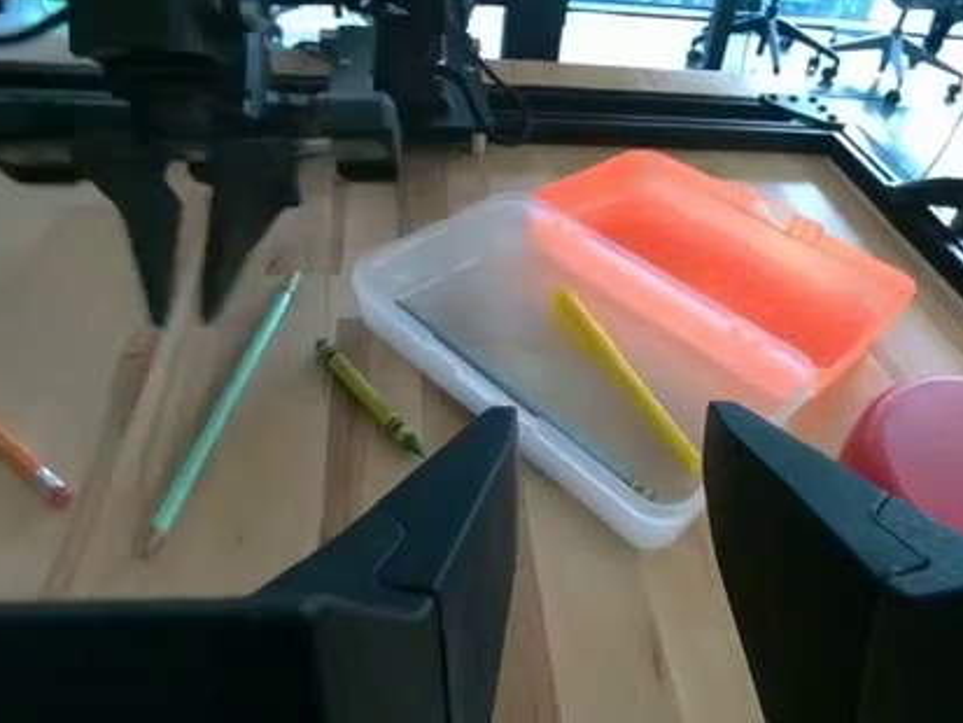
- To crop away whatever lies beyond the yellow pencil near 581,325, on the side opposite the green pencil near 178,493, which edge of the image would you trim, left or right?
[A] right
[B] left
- A
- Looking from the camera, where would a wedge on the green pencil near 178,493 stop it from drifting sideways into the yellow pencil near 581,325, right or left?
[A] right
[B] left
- A
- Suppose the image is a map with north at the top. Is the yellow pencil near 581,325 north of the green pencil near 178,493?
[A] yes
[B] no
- A
